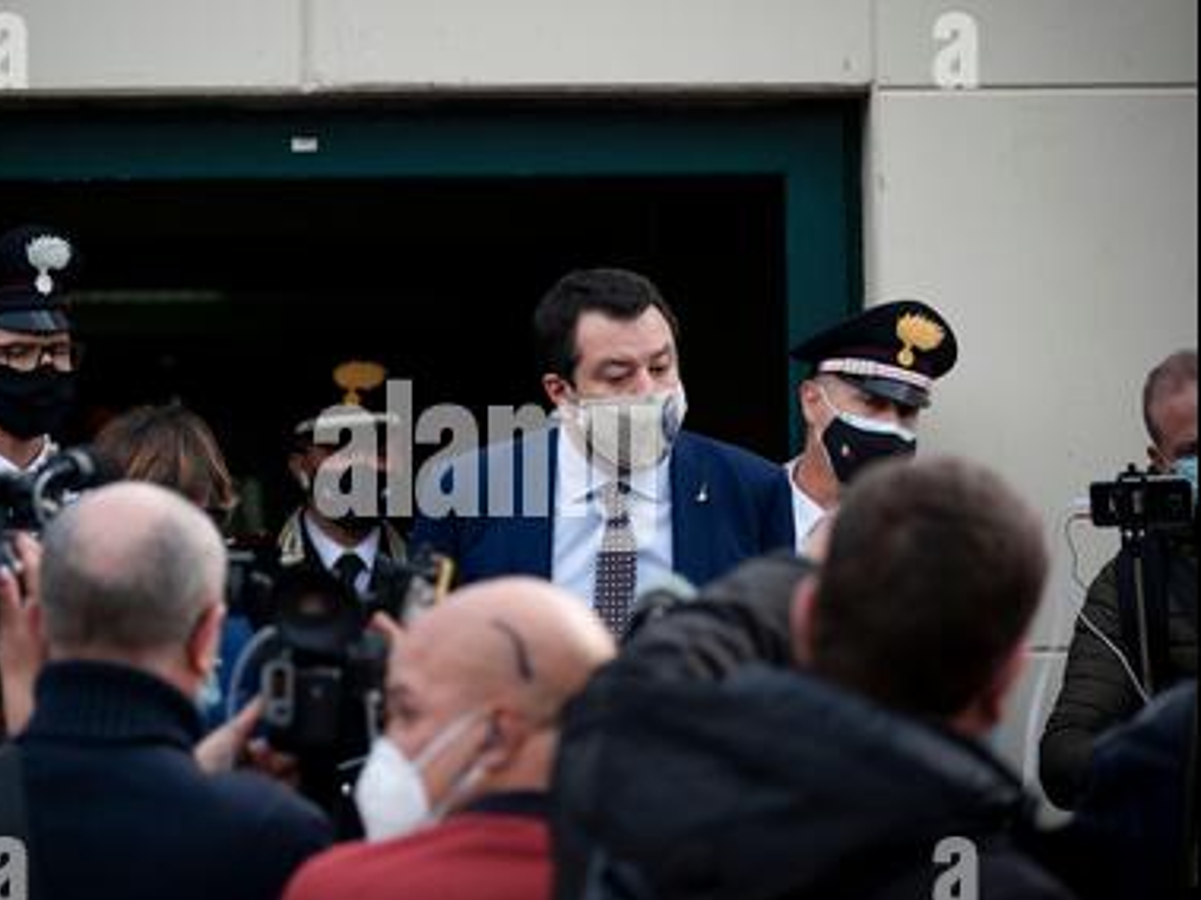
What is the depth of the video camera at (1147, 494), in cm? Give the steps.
Edge pixels: (1088, 498), (1194, 498)
Physical size: about 18.5 cm
Size in pixels = 1194 - 1088 = 106 px
Focal length: about 5780 px
Distance from the camera = focal length * physical size / size in pixels = 5780 * 18.5 / 106 = 1008.8 cm
